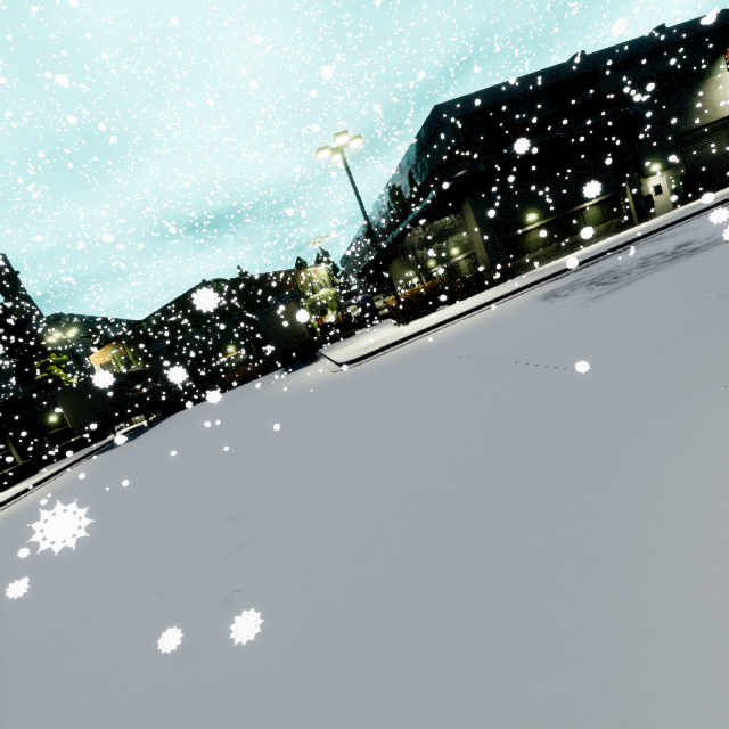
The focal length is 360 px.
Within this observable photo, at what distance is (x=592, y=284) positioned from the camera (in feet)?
37.9

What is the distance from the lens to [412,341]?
49.1ft

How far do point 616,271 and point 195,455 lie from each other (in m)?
14.4

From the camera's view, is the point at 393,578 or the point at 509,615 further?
the point at 393,578

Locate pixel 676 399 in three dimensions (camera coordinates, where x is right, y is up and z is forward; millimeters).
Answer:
(3153, -352, 3689)

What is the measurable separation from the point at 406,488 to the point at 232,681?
88.3 inches

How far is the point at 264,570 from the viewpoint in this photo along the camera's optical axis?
3.66 m

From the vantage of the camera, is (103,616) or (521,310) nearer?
(103,616)

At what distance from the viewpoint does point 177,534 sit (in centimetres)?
539

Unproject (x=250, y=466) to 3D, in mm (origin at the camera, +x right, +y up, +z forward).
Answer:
(-2273, -2024, 7238)

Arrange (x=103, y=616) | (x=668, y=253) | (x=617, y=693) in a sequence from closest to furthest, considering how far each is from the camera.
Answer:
(x=617, y=693) < (x=103, y=616) < (x=668, y=253)

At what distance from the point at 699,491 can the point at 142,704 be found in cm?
422

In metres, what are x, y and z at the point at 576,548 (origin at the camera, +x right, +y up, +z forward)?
(1.44, -1.25, 2.47)

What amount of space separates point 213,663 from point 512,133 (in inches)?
1079

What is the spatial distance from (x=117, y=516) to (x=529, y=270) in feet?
78.3

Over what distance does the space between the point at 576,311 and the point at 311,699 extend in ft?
30.5

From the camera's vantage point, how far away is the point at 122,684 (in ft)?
9.55

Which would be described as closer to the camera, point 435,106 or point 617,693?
point 617,693

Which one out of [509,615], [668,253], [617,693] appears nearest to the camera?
[617,693]

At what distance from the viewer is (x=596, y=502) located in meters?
2.78

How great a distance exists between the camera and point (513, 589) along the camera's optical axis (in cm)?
237

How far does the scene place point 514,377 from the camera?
243 inches

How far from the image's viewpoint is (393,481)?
4.37 meters
